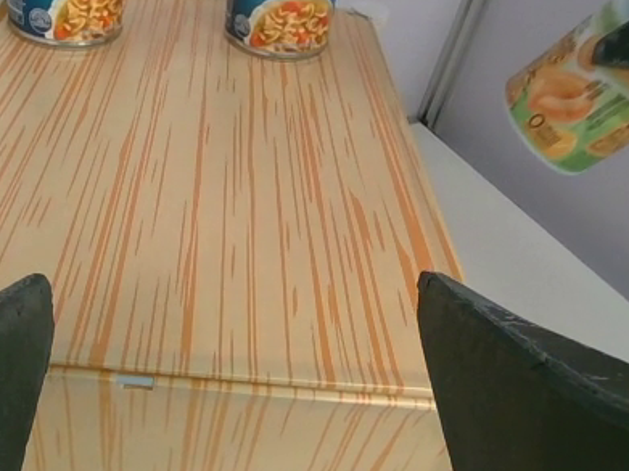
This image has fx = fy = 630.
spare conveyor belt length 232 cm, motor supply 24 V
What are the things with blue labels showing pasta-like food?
They're food cans, both cut off by the top of the frame.
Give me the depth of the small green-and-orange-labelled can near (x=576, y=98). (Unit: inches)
14.2
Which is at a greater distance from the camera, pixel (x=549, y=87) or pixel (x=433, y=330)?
pixel (x=549, y=87)
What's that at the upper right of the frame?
It's a can with a green and orange label, tilted and partly cut off by the frame edge.
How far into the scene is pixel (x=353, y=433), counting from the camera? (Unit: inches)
10.8
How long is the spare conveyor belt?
232 cm
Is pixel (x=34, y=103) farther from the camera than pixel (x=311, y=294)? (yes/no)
Yes.
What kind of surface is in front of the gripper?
A light wood-grain surface
